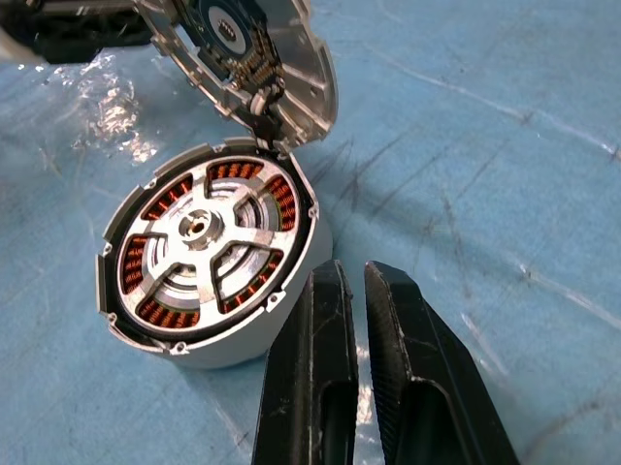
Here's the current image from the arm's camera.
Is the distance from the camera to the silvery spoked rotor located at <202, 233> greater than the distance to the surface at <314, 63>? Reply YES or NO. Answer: YES
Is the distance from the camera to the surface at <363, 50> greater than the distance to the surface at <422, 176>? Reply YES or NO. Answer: YES
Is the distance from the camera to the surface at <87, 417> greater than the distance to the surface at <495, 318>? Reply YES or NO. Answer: YES
